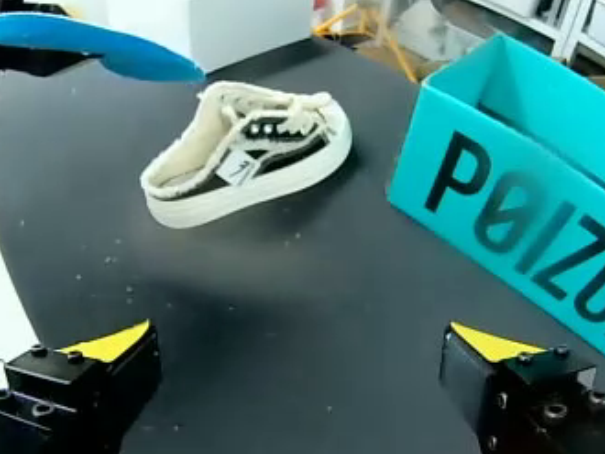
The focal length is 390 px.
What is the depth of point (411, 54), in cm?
239.9
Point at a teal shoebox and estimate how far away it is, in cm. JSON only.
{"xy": [545, 178], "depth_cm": 28.7}
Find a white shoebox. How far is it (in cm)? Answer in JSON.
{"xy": [219, 8], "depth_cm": 56.1}
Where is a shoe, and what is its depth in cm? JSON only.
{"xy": [255, 145], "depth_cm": 38.8}
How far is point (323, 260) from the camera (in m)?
0.376
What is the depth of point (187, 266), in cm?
35.8
